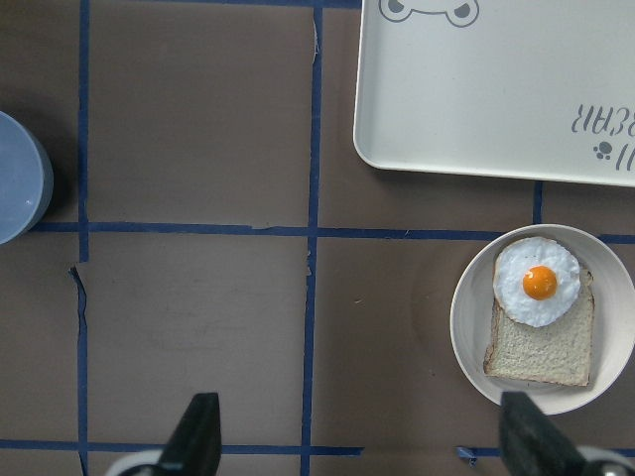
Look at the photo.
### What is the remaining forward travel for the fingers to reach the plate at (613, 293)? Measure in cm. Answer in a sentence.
The axial distance from the jaws to the plate at (613, 293) is 31.8 cm.

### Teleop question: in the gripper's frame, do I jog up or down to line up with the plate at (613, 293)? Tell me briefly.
Go down.

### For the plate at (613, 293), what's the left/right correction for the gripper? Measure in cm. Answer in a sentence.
Laterally, the plate at (613, 293) lies away from the gripper tips by 29.1 cm to the right.

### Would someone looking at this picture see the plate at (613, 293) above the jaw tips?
Yes.

